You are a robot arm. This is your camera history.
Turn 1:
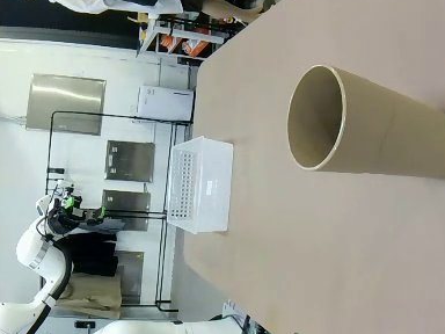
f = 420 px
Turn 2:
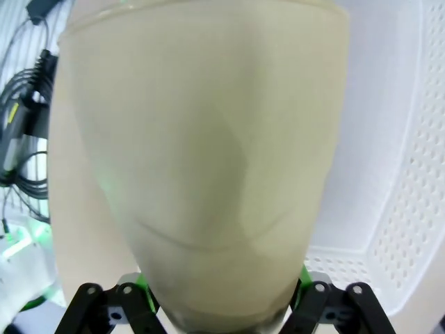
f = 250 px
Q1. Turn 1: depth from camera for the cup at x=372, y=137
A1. 31 centimeters.

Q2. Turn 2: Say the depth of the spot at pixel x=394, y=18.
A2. 16 centimeters.

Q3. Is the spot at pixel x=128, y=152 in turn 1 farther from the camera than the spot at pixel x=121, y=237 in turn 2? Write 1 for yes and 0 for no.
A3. 1

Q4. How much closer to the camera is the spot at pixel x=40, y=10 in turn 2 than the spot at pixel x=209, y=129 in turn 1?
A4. 82 centimeters.

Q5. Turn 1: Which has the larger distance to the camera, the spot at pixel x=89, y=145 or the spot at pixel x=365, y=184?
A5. The spot at pixel x=89, y=145.

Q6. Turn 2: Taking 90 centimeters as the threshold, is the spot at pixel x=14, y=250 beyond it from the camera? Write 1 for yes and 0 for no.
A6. 0

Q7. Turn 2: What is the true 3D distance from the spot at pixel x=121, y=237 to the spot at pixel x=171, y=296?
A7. 16 centimeters.

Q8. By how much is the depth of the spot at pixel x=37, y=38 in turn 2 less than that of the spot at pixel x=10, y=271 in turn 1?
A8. 347 centimeters.

